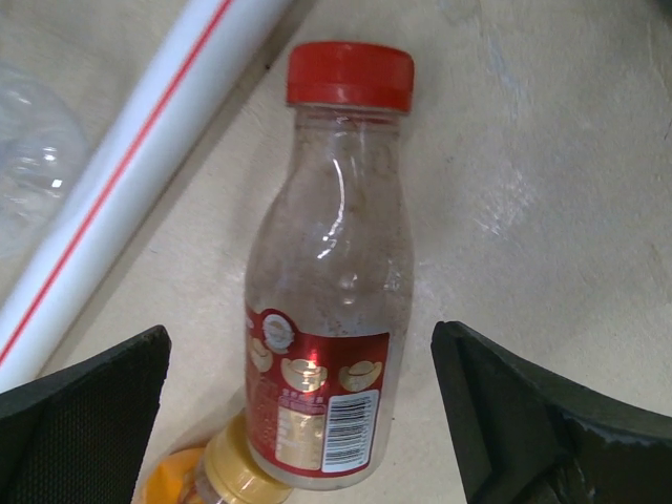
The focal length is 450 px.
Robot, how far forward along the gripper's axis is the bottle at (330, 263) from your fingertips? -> 11mm
